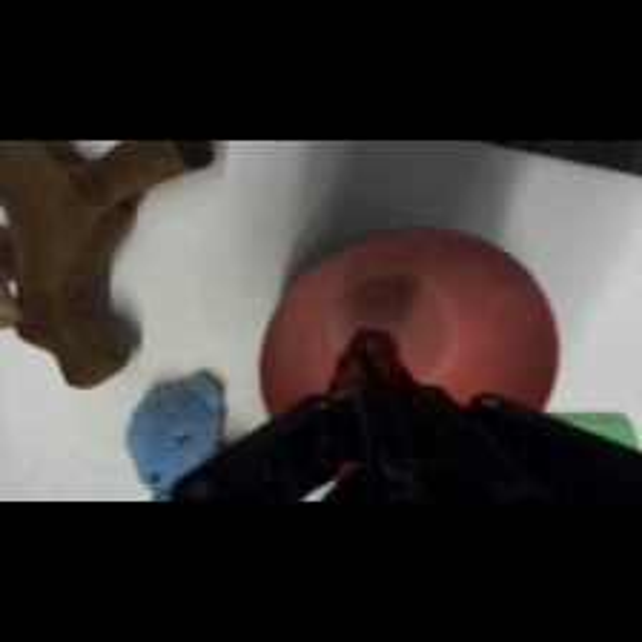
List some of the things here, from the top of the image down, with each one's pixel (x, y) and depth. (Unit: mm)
- brown plush toy: [67, 213], 188 mm
- red bowl: [465, 316], 247 mm
- green object: [617, 428], 275 mm
- blue plush toy: [176, 431], 242 mm

